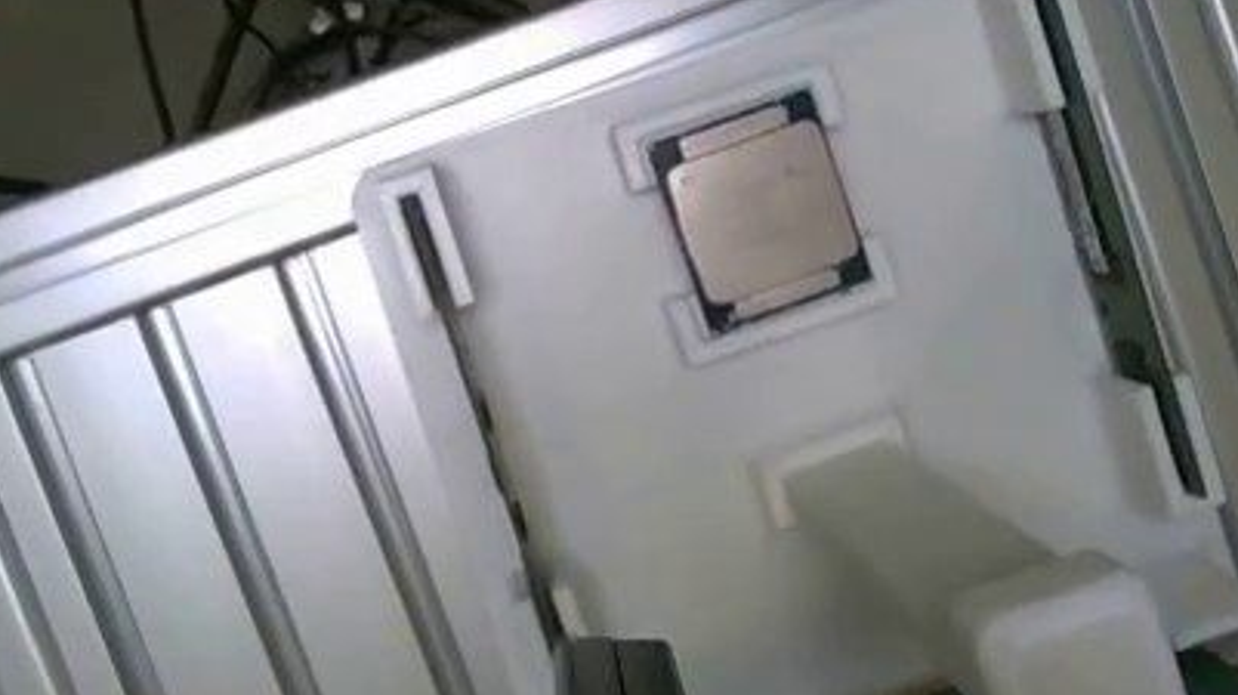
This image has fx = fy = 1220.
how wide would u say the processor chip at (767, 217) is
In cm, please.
That'd be about 4.4 centimeters.
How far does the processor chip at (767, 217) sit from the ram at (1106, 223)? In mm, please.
roughly 86 millimeters
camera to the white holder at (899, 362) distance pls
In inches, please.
12.7 inches or so.
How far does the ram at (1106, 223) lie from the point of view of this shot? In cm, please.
30.5 centimeters.
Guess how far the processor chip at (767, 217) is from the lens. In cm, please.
30.7 centimeters.
